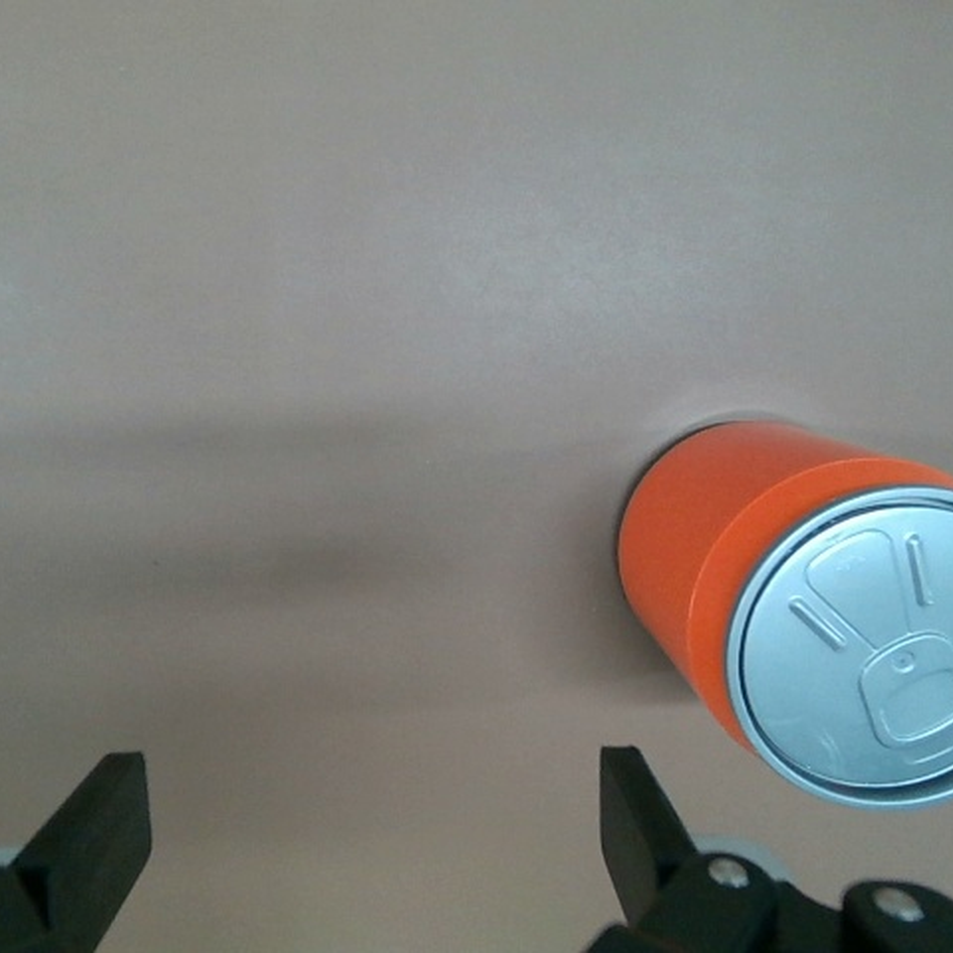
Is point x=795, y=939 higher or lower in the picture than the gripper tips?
Lower
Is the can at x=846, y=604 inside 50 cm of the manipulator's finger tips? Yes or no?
Yes
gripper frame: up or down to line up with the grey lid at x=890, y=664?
Down
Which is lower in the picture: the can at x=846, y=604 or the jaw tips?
The jaw tips
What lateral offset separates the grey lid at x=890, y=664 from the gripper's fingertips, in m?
0.24 m to the right
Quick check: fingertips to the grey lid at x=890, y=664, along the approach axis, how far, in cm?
20 cm
